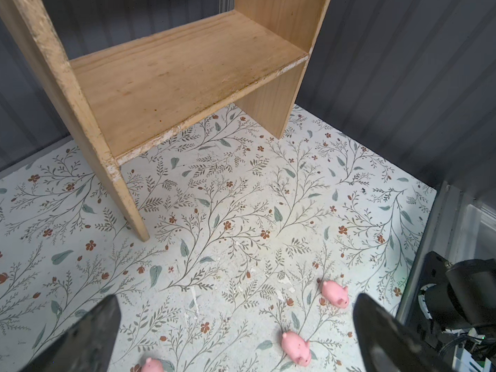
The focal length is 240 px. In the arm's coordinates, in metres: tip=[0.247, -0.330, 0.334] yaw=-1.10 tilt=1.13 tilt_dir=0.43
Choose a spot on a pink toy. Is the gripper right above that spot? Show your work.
Pink toy: pixel (295, 346)
Where the gripper would land: (215, 354)
Offset right in the picture ≈ 0.114 m
Offset up in the picture ≈ 0.007 m
Picture right, in the arm's axes = (cos(yaw), sin(yaw)) = (cos(-1.10), sin(-1.10)) = (0.454, -0.891)
Picture up, in the arm's axes = (-sin(yaw), cos(yaw)) = (0.891, 0.454)
Move = offset right × picture right + offset up × picture up = 0.114 × (0.454, -0.891) + 0.007 × (0.891, 0.454) = (0.058, -0.098) m
Target = tip + move = (0.247, -0.330) + (0.058, -0.098) = (0.305, -0.428) m
Length of the move = √(0.058² + (-0.098)²) = 0.114 m
Lined up (within 0.02 m)? 0.114 ≥ 0.02, so no
